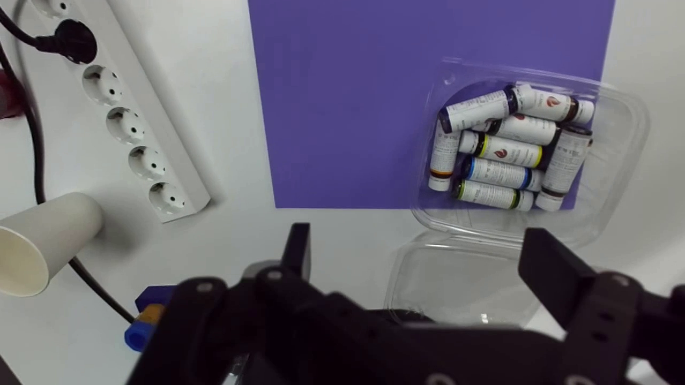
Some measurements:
Query: What is the depth value of the purple mat at (343, 107)? No need to be exact. Reply in plain English.
Result: 40 cm from the camera.
Query: From the camera, how far is the table at (240, 241)? No need to be exact. Reply in plain English.
Result: Maybe 48 cm.
Query: The point at (238, 140) closer than 20 cm to the lens? Yes or no?
Result: No.
Query: Which one is deeper in the image, the point at (645, 316) or the point at (0, 199)? Reply in plain English.
Result: It's the point at (0, 199).
